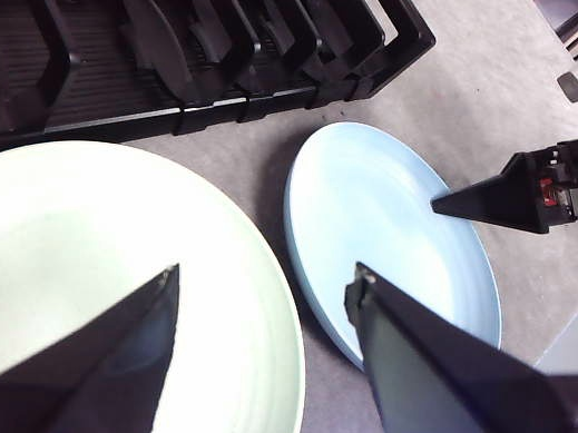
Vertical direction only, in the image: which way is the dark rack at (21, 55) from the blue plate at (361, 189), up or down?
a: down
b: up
b
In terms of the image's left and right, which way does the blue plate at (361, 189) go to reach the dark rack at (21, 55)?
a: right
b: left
b
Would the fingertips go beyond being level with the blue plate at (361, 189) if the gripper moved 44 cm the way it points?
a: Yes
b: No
a
